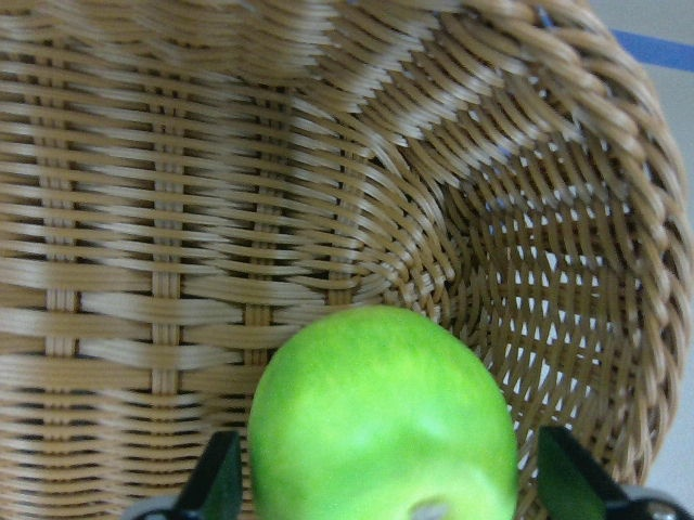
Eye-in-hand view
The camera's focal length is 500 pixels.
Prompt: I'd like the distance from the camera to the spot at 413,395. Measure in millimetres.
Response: 132 mm

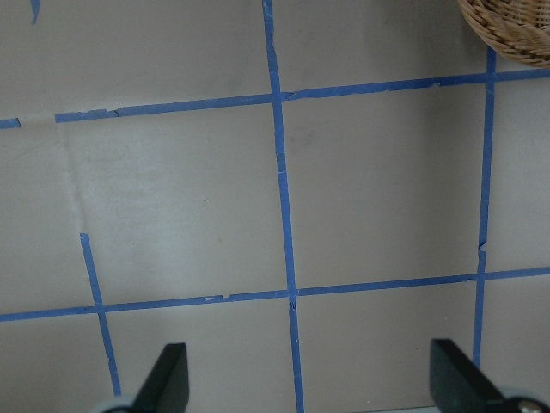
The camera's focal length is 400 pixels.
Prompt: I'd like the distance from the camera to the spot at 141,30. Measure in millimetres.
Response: 420 mm

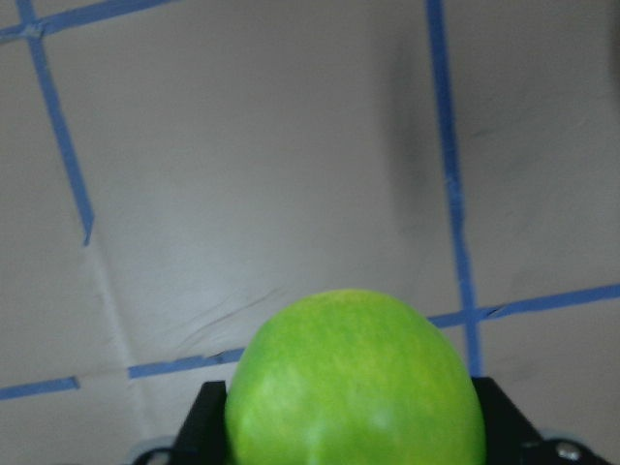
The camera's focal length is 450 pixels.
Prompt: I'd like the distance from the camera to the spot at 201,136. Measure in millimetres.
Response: 293 mm

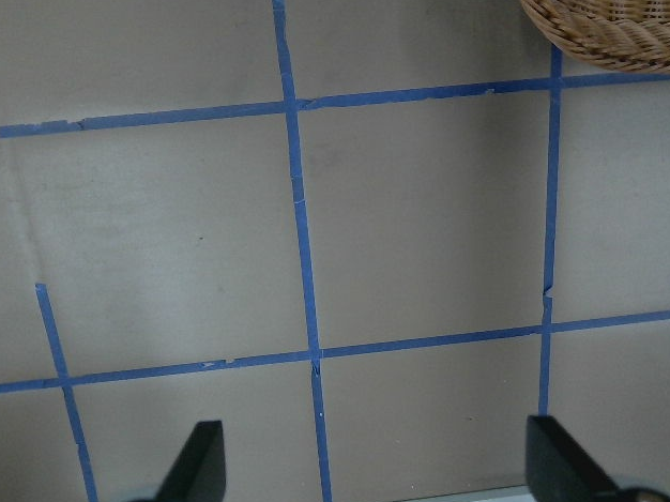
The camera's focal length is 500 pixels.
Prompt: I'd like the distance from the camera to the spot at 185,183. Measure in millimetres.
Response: 439 mm

